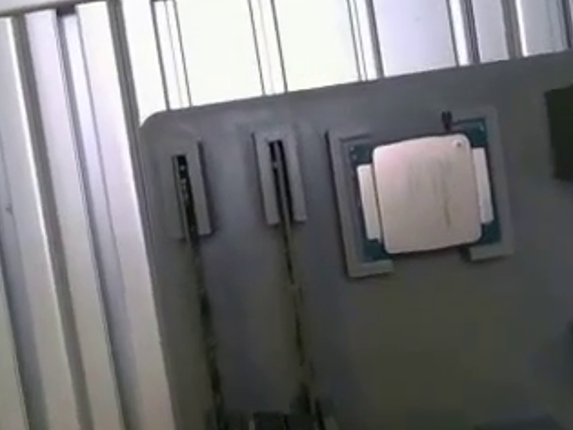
### What distance is pixel (x=392, y=190) from the camera at?
1) 28 cm
2) 16 cm
1)

### What distance is the ram seen at (x=290, y=305) from the camera at?
1) 12 cm
2) 19 cm
3) 45 cm
4) 29 cm
4)

### What distance is pixel (x=237, y=110) from the camera at?
1) 57 cm
2) 28 cm
2)

